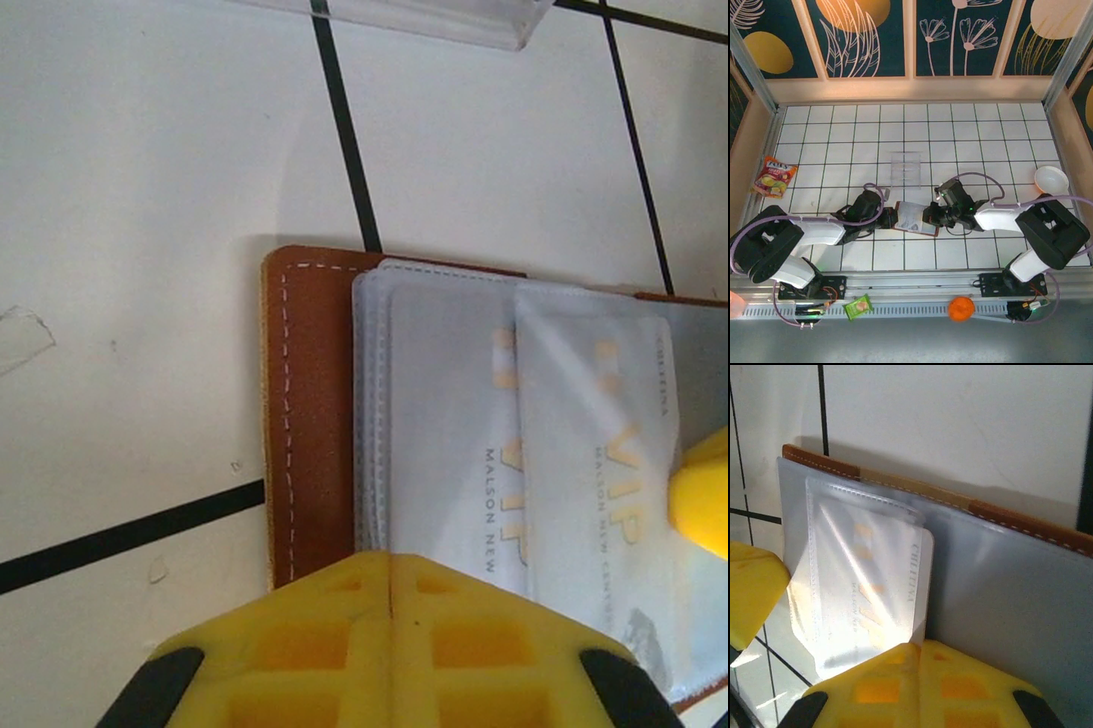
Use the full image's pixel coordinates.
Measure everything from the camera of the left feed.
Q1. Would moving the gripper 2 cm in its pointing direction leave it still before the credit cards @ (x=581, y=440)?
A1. yes

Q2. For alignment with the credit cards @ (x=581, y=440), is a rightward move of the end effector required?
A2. yes

